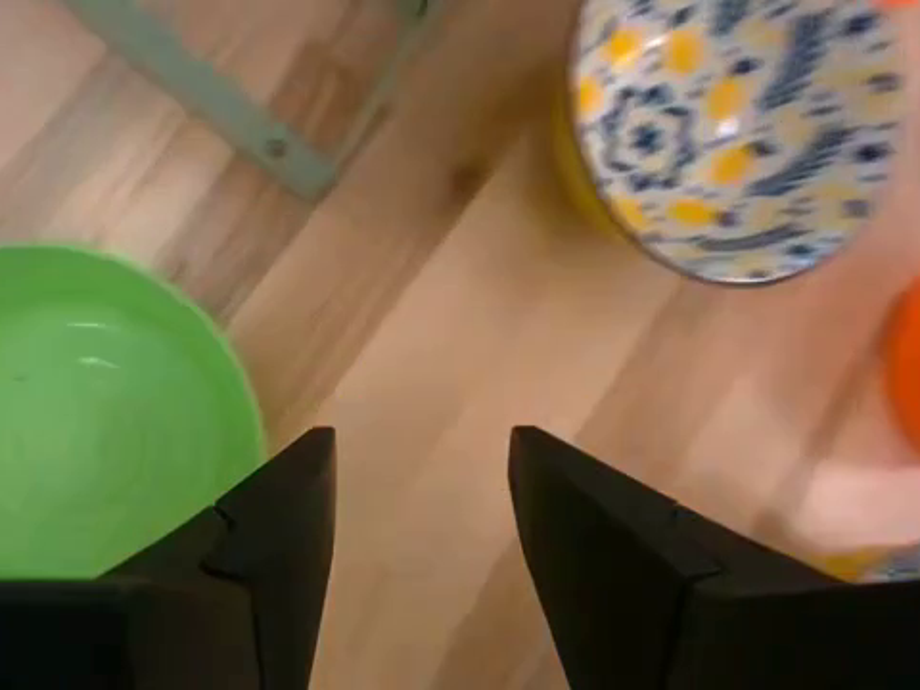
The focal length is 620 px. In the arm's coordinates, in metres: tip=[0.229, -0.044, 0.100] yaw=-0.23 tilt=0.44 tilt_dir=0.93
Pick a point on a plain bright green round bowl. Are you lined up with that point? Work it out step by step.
Plain bright green round bowl: pixel (23, 418)
Where the gripper would land: (339, 422)
Offset right in the picture ≈ -0.106 m
Offset up in the picture ≈ 0.003 m
Picture right, in the arm's axes = (cos(yaw), sin(yaw)) = (cos(-0.23), sin(-0.23)) = (0.974, -0.228)
Picture up, in the arm's axes = (-sin(yaw), cos(yaw)) = (0.228, 0.974)
Move = offset right · picture right + offset up · picture up = -0.106 · (0.974, -0.228) + 0.003 · (0.228, 0.974) = (-0.103, 0.027) m
Target = tip + move = (0.229, -0.044) + (-0.103, 0.027) = (0.126, -0.017) m
Distance to move = √((-0.103)² + 0.027²) = 0.106 m
Lined up (within 0.02 m)? 0.106 ≥ 0.02, so no
